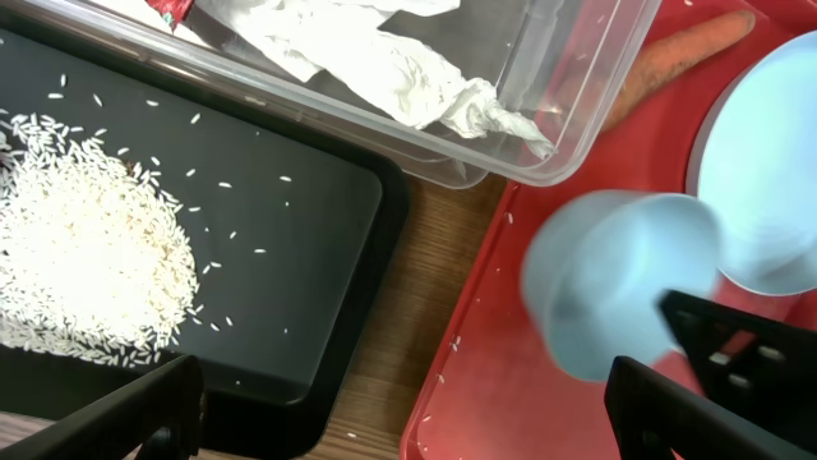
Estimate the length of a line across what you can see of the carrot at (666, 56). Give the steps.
Real span ≈ 2.6 cm
Endpoints: (656, 41), (679, 75)
Apparent span = sqrt((679 - 656)^2 + (75 - 41)^2) = 41 px
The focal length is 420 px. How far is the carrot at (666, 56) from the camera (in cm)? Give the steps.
Depth = focal length * real span / apparent span = 420 * 2.6 / 41 = 26.6 cm
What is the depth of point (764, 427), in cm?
19.9
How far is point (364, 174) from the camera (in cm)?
24.9
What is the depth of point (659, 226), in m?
0.263
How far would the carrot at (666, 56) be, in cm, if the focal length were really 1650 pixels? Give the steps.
Depth = focal length * real span / apparent span = 1650 * 2.6 / 41 = 104.6 cm
